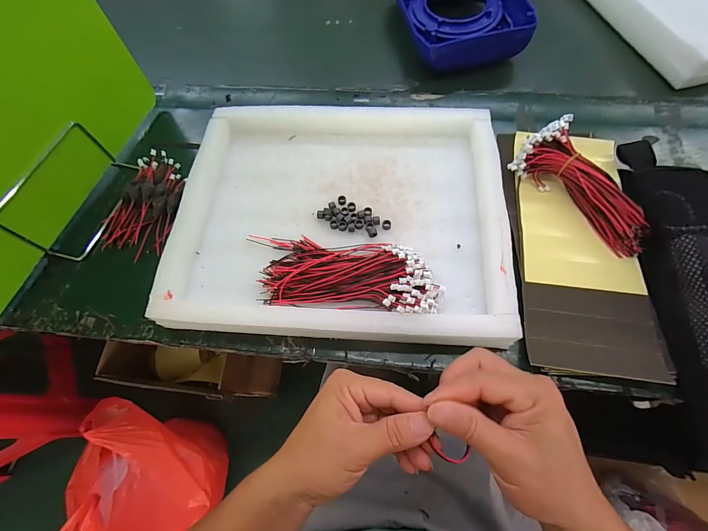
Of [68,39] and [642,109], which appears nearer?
[68,39]

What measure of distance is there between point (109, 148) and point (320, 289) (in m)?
0.356

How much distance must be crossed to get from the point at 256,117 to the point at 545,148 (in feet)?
1.167

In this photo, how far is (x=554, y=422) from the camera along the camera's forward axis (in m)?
0.201

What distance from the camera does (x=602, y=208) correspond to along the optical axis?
35.9 cm

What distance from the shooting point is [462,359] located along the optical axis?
24.3cm

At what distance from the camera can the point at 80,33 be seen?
14.61 inches

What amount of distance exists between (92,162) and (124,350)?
0.489 meters

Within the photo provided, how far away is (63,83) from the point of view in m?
0.367

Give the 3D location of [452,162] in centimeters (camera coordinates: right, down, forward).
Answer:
(12.1, -12.6, 40.4)

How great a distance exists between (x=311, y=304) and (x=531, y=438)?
0.704 feet

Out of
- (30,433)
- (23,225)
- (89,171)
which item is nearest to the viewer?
(23,225)

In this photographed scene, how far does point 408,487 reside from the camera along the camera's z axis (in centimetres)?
41.0

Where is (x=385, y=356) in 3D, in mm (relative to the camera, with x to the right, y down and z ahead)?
(32, 93, 334)

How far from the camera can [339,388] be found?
0.790ft

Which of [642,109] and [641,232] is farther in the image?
[642,109]

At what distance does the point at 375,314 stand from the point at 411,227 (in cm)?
11.7

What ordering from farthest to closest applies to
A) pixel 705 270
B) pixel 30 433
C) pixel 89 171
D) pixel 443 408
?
pixel 30 433
pixel 89 171
pixel 705 270
pixel 443 408

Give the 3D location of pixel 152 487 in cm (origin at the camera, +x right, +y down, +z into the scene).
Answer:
(-45.8, 50.4, 74.7)

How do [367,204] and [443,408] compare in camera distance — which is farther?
[367,204]

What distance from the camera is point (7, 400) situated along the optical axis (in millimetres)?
774

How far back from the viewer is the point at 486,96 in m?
0.475

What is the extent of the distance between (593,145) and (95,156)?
0.637 m
